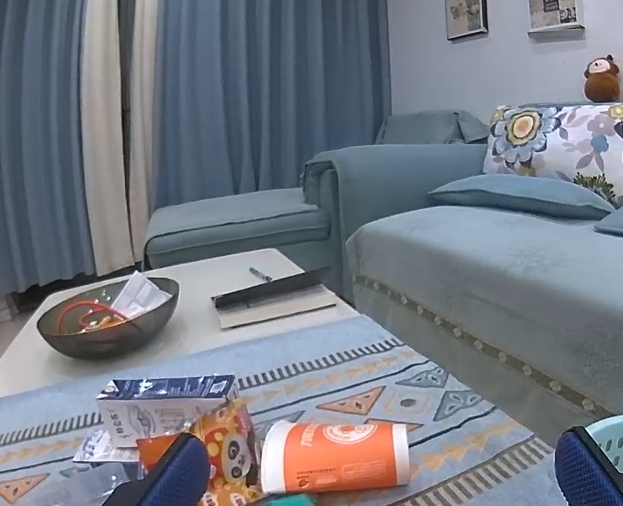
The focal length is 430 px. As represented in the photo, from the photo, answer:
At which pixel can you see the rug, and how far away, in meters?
(440, 371), 0.492 meters

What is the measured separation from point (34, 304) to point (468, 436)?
2664 mm

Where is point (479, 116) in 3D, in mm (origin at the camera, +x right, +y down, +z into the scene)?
(831, -731, 2041)

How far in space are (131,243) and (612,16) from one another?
103.15 inches

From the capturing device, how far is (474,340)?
3.168ft

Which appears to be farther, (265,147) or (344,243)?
(265,147)

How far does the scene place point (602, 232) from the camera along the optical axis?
92.1 centimetres

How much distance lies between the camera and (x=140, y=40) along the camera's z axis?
218.3 cm

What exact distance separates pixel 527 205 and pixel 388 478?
110.7 centimetres

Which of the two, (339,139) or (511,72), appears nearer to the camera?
(511,72)

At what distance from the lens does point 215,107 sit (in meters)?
2.422

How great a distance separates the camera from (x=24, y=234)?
6.851 feet

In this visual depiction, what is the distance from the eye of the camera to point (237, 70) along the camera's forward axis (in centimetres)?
240.8

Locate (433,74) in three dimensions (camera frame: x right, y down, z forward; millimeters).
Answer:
(668, -1071, 2320)

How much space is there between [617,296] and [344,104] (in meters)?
2.337

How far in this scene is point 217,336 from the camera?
2.216ft

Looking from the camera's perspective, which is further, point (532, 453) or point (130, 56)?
point (130, 56)

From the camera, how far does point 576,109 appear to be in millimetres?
1240
